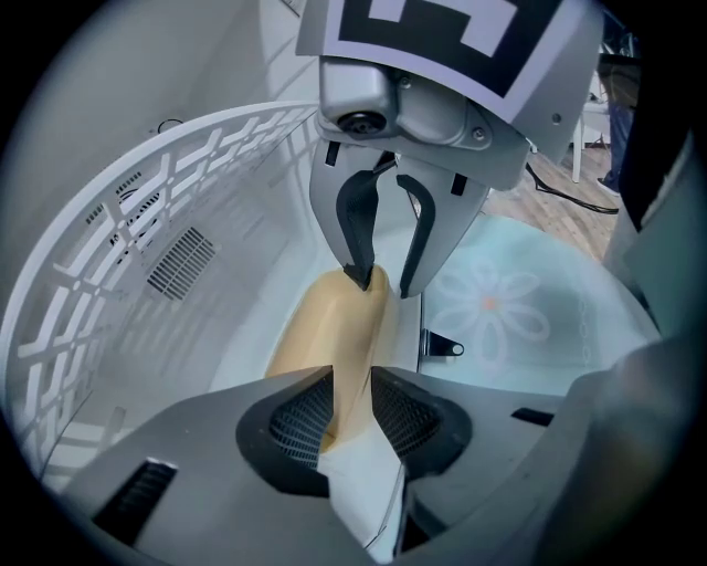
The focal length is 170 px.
the shallow tan container at x=322, y=333 depth estimate: 20.4 cm
the point at x=209, y=322 z distance from camera: 17.0 cm
larger camera distance the point at x=281, y=296 or the point at x=461, y=208: the point at x=281, y=296
the point at x=312, y=150 camera range: 18.4 cm
